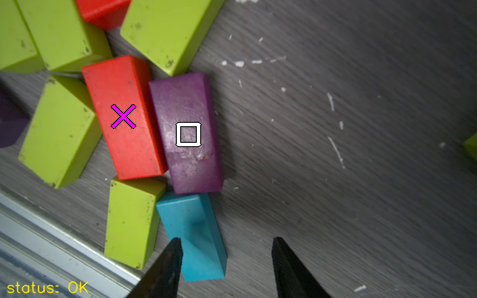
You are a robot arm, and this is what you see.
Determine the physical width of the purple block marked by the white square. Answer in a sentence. The physical width of the purple block marked by the white square comes out to 29 mm.
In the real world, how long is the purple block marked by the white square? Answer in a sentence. From one end to the other, the purple block marked by the white square is roughly 58 mm.
